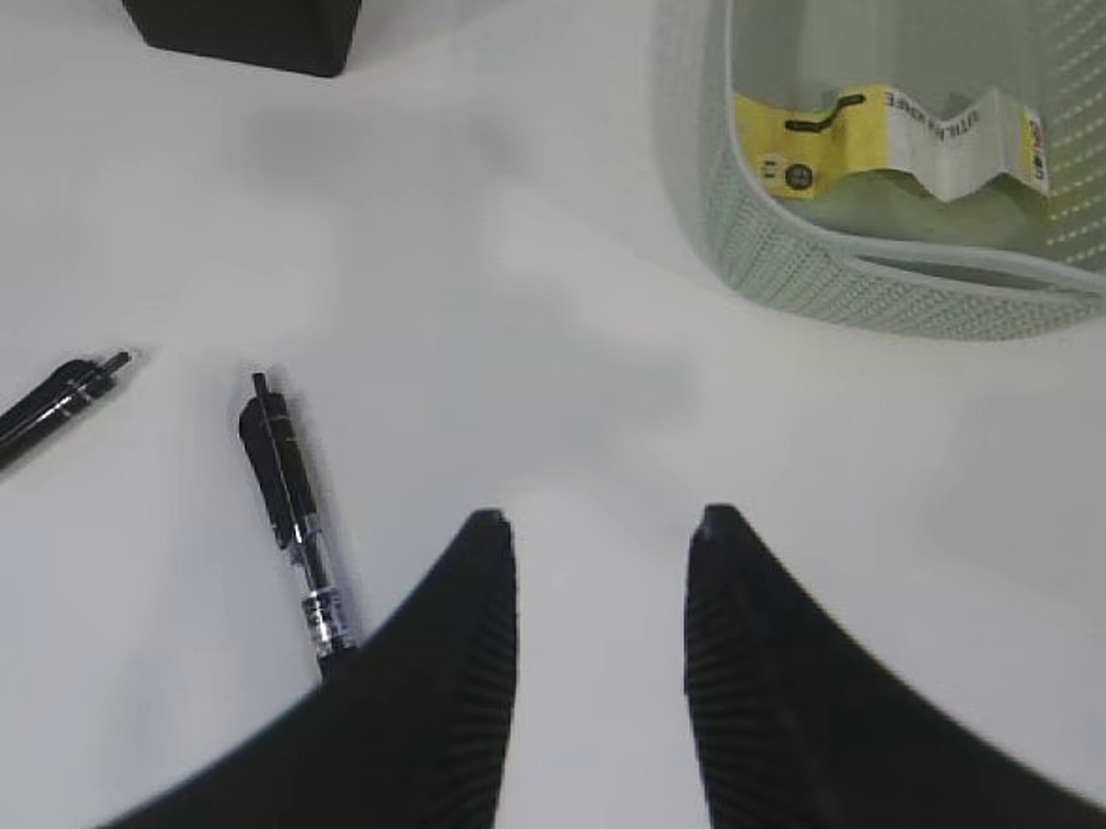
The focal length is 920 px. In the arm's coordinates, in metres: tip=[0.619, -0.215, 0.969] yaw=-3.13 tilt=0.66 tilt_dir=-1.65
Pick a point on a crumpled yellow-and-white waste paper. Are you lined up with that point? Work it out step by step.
Crumpled yellow-and-white waste paper: pixel (886, 136)
Going straight down, the gripper lands at: (547, 547)
Gap right in the image ≈ 0.118 m
Gap up in the image ≈ 0.141 m
Image right, in the arm's axes = (cos(yaw), sin(yaw)) = (cos(-3.13), sin(-3.13)) = (-1.000, -0.012)
Image up, in the arm's axes = (-sin(yaw), cos(yaw)) = (0.012, -1.000)
Move = gap right · image right + gap up · image up = 0.118 · (-1.000, -0.012) + 0.141 · (0.012, -1.000) = (-0.116, -0.142) m
New position = tip + move = (0.619, -0.215) + (-0.116, -0.142) = (0.503, -0.357) m
Length of the move = √((-0.116)² + (-0.142)²) = 0.183 m
Lined up (within 0.02 m)? 0.183 ≥ 0.02, so no
